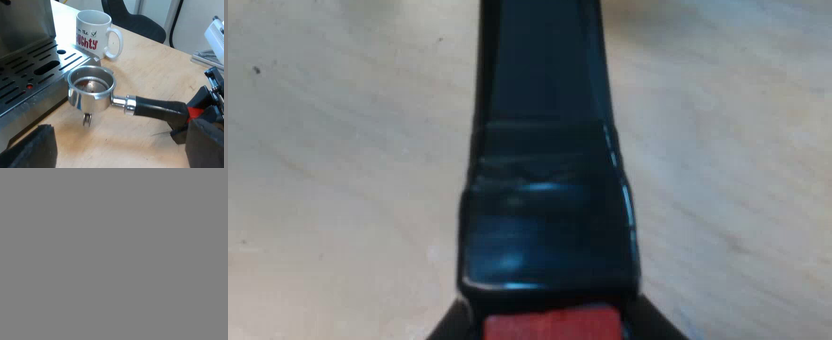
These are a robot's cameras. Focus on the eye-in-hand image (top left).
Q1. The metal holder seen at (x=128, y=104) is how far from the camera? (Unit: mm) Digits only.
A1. 273

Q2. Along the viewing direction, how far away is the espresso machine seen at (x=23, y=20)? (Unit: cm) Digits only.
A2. 40.7

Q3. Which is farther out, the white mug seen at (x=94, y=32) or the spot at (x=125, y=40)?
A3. spot at (x=125, y=40)

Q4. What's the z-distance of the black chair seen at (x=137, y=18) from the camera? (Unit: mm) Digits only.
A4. 1208

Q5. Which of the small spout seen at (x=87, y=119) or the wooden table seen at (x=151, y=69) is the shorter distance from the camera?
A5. small spout

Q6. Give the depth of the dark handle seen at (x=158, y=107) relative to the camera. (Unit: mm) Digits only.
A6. 275

